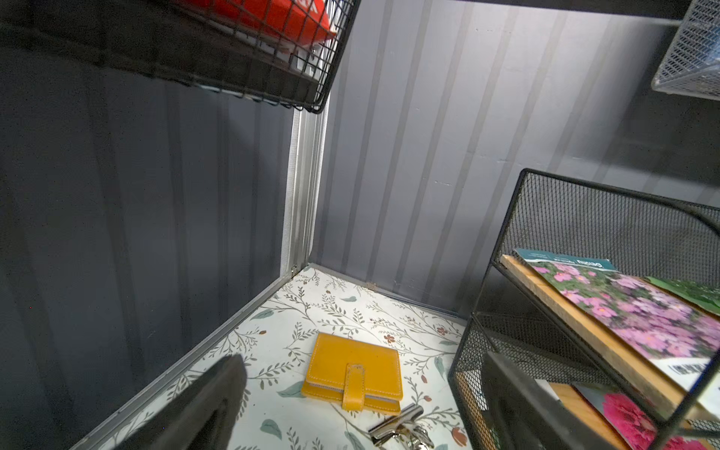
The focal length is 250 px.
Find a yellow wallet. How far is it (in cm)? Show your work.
Position in the image: (353, 371)
Endpoints: (309, 365), (401, 387)
Size in pixels = √((401 − 309)² + (387 − 365)²) = 95 px
Real size ≈ 10.3 cm
Depth = focal length × real size / size in pixels = 250 × 10.3 / 95 = 27.1 cm
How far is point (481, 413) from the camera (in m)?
0.269
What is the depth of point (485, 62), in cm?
35.4
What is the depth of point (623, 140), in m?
0.328
